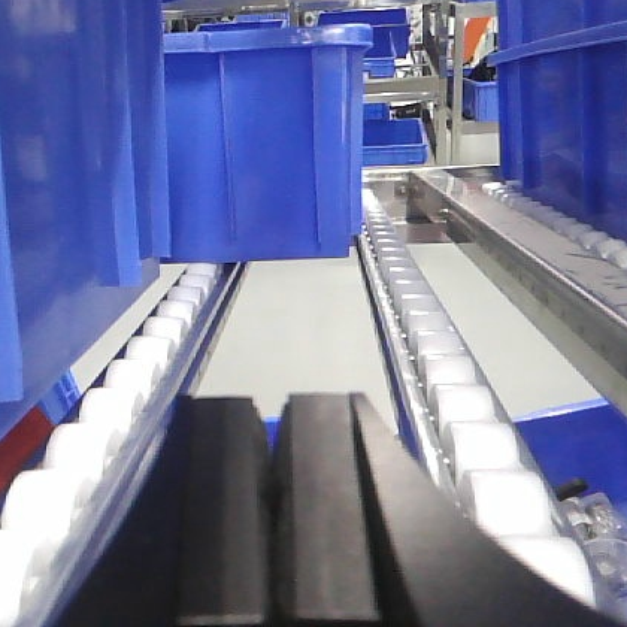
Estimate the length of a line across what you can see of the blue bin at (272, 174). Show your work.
Physical size ≈ 17.0 cm
Edge pixels: (267, 30), (275, 256)
Apparent size = sqrt((275 - 267)^2 + (256 - 30)^2) = 226 px
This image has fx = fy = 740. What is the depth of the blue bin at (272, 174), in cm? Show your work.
Distance = focal length * physical size / apparent size = 740 * 17.0 / 226 = 55.7 cm
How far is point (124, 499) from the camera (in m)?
0.278
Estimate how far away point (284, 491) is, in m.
0.088
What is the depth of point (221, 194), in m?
0.565
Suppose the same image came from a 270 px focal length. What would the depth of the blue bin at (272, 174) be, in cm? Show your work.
Distance = focal length * physical size / apparent size = 270 * 17.0 / 226 = 20.3 cm
